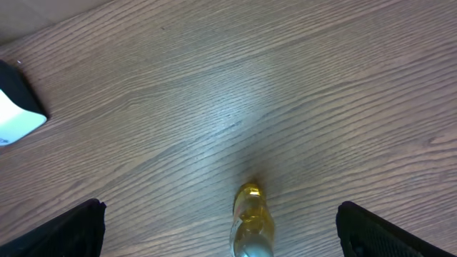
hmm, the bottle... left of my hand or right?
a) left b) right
b
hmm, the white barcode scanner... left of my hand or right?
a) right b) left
b
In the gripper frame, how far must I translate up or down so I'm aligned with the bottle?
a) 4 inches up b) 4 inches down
b
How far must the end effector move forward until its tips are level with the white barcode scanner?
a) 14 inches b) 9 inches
b
